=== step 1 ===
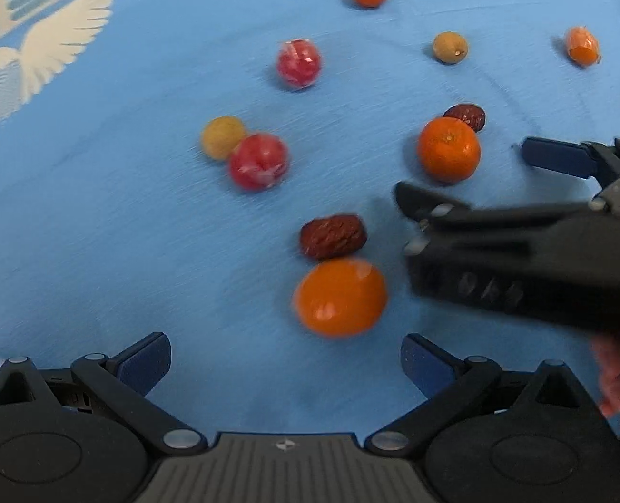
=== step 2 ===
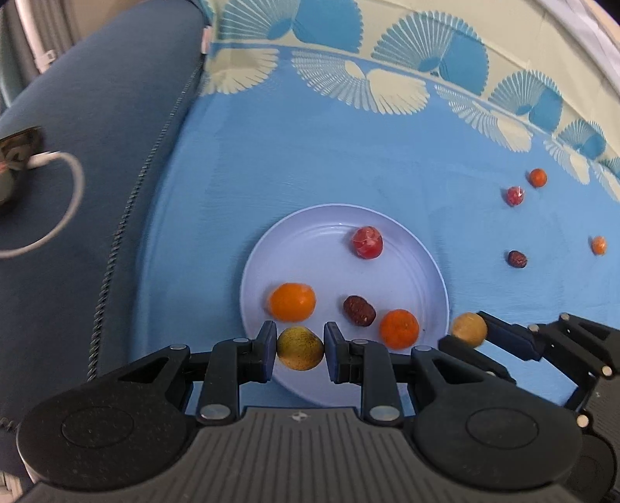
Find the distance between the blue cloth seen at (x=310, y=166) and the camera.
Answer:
34.3 centimetres
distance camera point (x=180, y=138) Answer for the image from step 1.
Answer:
19.4 centimetres
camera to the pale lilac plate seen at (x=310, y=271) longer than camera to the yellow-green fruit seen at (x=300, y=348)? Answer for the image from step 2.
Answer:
Yes
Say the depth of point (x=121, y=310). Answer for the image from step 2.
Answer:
20.9 centimetres
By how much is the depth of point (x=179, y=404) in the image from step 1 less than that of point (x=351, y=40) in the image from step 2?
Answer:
27.0 centimetres
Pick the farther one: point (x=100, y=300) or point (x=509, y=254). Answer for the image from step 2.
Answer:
Point (x=509, y=254)
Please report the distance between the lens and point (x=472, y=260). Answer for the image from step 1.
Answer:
9.7 centimetres
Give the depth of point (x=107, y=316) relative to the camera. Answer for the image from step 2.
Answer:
19.3 centimetres
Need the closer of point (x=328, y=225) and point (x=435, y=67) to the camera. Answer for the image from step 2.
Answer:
Point (x=328, y=225)
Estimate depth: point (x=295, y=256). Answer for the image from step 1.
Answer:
16.7 centimetres
